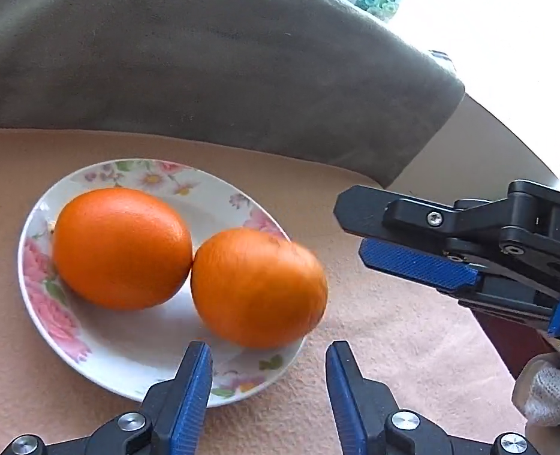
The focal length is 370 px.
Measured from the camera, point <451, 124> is 18in away.
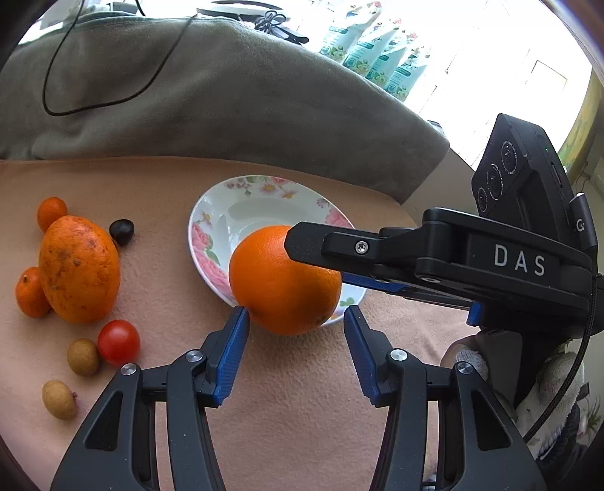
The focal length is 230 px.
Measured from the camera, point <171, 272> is 7in away.
